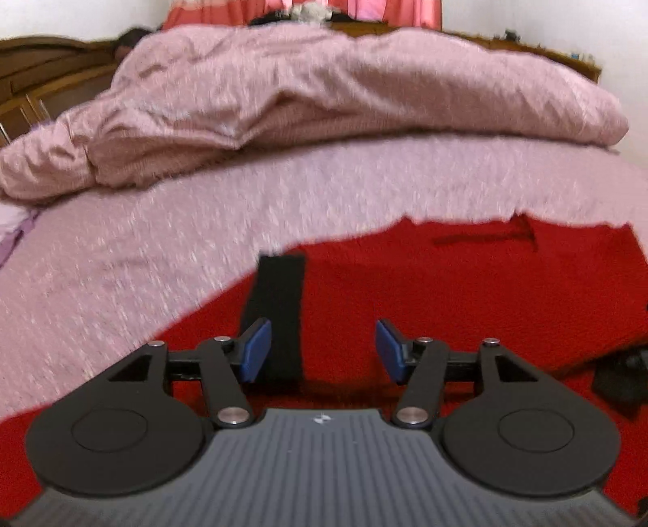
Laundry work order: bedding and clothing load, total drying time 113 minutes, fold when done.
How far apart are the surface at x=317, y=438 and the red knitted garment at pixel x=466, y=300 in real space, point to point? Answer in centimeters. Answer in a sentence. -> In the real scene, the surface at x=317, y=438 and the red knitted garment at pixel x=466, y=300 are separated by 17.7 cm, point to point.
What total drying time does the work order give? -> 113 minutes
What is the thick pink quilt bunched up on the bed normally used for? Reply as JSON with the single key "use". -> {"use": "keeping warm in bed"}
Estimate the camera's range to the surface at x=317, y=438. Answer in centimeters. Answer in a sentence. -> As far as I can tell, the surface at x=317, y=438 is 5.3 cm from the camera.
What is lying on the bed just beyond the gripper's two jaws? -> It is a red knitted garment with a black band.
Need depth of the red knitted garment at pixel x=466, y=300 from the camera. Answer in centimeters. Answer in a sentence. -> In camera coordinates, the red knitted garment at pixel x=466, y=300 has a depth of 19.7 cm.
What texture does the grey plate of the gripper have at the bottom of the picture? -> fine parallel ridges
